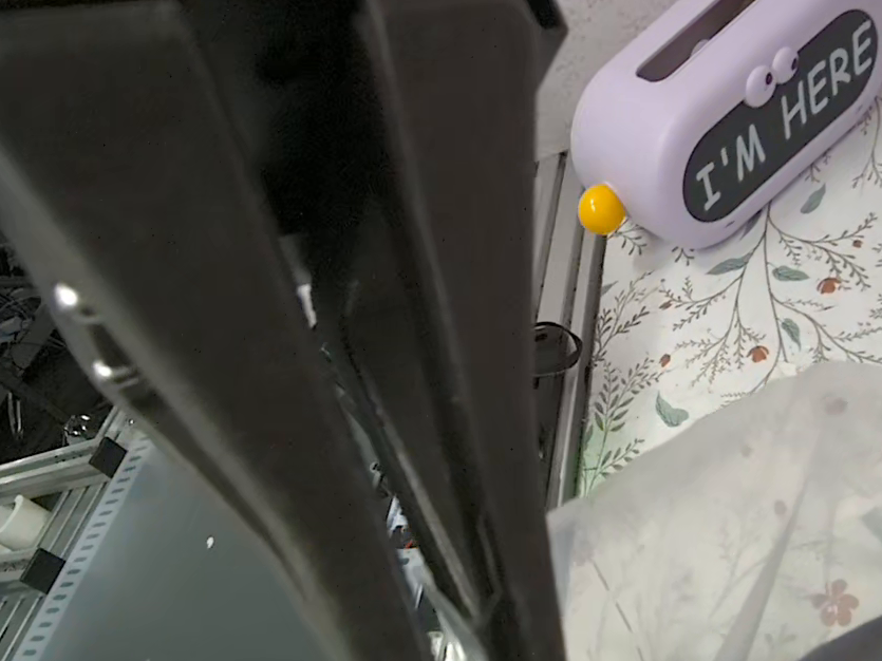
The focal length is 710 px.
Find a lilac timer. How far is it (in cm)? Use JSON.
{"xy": [739, 87], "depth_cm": 41.8}
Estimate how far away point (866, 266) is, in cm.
41.1
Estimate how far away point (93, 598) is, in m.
0.594
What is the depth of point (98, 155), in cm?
6.0
